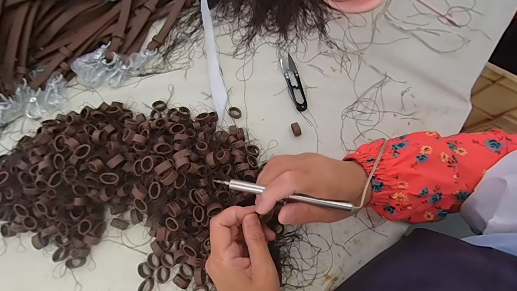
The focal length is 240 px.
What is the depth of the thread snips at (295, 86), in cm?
38.3
